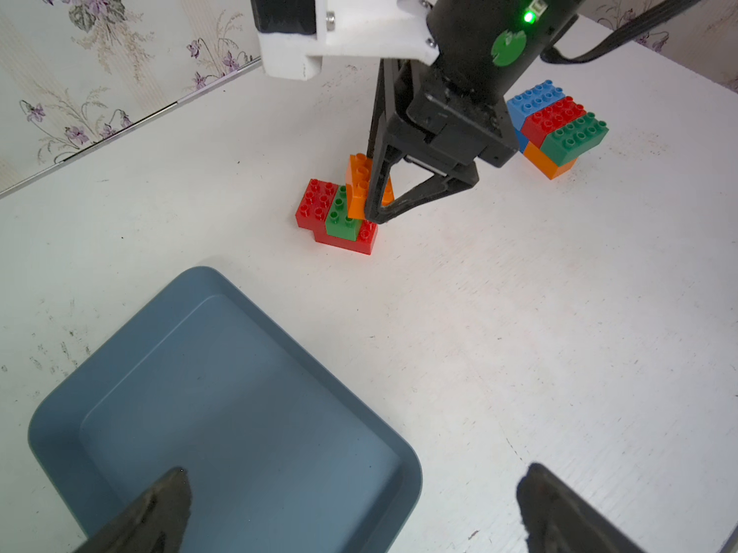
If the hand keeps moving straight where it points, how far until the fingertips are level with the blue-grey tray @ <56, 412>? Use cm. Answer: 14.3 cm
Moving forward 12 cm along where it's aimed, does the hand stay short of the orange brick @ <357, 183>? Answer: yes
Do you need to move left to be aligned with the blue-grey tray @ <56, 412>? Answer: yes
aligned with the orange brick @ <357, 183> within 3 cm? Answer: no
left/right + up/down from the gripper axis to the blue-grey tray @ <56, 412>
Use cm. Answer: left: 24.9 cm, down: 12.0 cm
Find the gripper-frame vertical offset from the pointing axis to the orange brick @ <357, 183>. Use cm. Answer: up: 4.4 cm
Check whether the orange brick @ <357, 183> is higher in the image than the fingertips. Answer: yes
